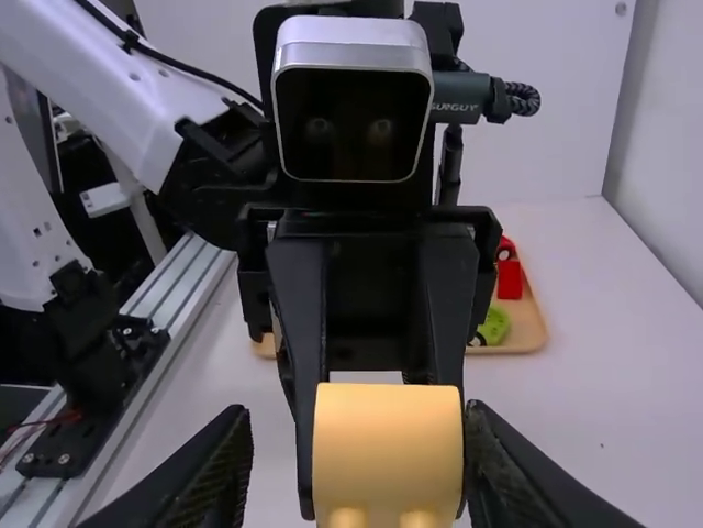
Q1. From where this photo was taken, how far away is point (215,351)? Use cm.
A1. 59

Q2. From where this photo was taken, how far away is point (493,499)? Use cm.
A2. 8

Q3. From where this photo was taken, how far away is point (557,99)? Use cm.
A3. 72

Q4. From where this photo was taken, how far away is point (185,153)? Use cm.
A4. 23

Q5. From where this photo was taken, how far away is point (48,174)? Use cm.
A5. 78

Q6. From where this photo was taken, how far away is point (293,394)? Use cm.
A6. 12

